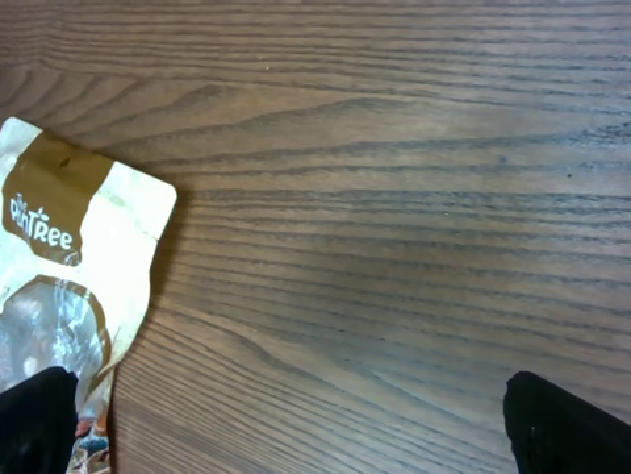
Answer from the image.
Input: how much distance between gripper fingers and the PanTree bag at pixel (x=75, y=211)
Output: 0.180 m
